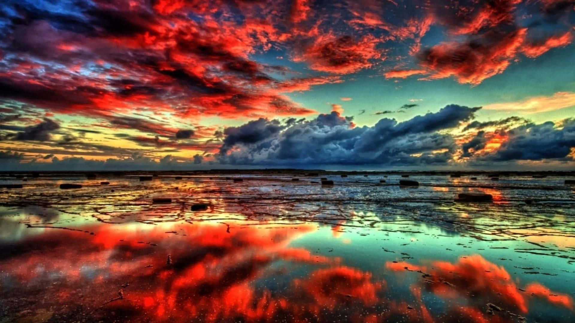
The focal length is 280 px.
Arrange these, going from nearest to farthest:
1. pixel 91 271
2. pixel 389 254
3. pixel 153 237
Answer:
pixel 91 271, pixel 389 254, pixel 153 237

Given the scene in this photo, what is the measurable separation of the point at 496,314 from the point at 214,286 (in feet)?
16.8

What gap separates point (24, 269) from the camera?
6.83 m

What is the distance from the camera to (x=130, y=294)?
5457mm

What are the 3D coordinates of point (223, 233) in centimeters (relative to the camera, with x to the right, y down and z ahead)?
(-244, 278, 1071)

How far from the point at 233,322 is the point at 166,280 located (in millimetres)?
2567

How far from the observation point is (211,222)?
13.0 meters

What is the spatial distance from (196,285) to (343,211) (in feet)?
40.2

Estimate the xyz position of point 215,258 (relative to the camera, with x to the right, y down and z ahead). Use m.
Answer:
(-2.00, 2.68, 7.73)

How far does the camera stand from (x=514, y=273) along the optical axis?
6.59 metres

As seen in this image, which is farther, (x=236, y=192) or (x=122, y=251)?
(x=236, y=192)

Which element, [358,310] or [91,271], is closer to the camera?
[358,310]

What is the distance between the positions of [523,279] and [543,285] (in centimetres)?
36

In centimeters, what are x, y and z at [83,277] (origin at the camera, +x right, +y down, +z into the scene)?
(-464, 264, 634)

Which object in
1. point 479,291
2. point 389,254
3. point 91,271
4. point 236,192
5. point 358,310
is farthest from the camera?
point 236,192

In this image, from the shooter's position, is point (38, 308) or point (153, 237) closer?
point (38, 308)

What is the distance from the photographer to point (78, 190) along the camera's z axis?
33.5 meters

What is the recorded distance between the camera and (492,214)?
15.8m

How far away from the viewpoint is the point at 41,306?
195 inches

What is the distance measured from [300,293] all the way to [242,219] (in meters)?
9.03

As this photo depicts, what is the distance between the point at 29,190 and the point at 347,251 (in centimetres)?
4164

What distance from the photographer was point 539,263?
7438 millimetres

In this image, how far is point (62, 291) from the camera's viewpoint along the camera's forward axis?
5.56m
